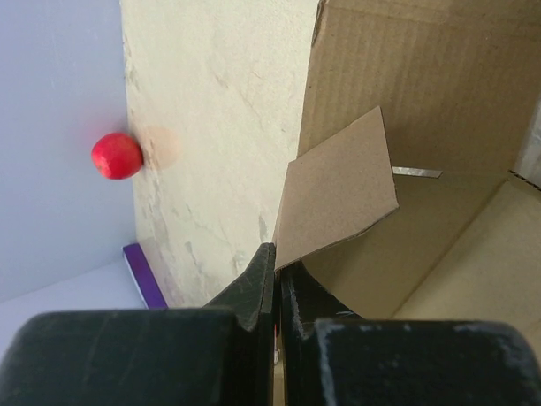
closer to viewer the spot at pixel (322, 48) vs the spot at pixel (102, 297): the spot at pixel (322, 48)
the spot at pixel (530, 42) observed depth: 11.7 cm
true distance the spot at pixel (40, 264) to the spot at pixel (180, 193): 46.3 cm
